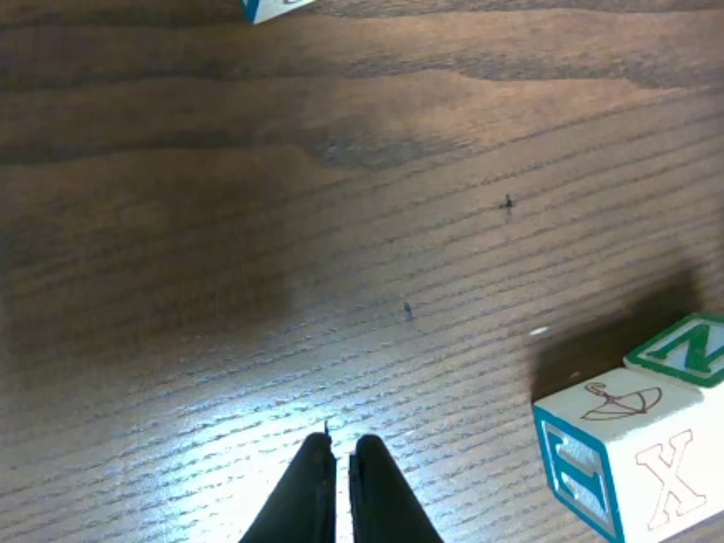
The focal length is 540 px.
the surface at (565, 227) or the surface at (204, 335) in front: the surface at (204, 335)
camera range to the surface at (22, 85): 11 centimetres
estimated depth of the surface at (14, 264): 11 centimetres
the surface at (305, 126) camera distance: 12 centimetres
